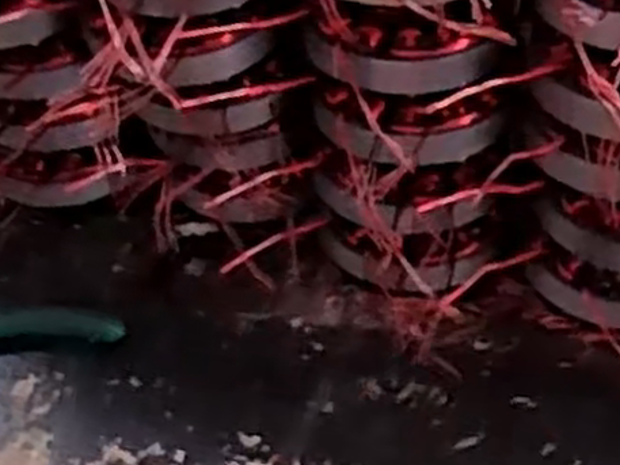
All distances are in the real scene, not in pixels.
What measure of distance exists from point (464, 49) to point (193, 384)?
178mm

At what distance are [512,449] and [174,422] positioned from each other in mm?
134

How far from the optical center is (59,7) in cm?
45.3

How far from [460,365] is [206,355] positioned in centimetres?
10.7

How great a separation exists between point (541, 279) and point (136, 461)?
18.3cm

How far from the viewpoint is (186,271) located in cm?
48.8

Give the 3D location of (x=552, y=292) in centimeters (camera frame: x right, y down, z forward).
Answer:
(10.2, 2.5, 44.8)

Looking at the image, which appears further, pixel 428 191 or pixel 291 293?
pixel 291 293

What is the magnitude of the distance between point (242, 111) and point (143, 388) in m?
0.123

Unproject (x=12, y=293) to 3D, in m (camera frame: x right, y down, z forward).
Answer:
(-0.138, 0.028, 0.489)

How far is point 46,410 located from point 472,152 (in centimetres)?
20.6

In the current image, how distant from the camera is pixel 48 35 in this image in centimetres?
45.8

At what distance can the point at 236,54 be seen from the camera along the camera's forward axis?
42.7 centimetres

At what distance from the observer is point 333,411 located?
0.431m

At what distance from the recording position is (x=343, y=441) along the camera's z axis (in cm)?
42.2

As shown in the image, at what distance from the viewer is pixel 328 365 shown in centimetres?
44.7

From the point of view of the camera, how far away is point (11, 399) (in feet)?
1.462

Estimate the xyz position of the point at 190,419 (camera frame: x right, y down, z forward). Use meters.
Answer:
(-0.049, 0.075, 0.433)

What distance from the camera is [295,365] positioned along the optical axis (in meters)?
0.447
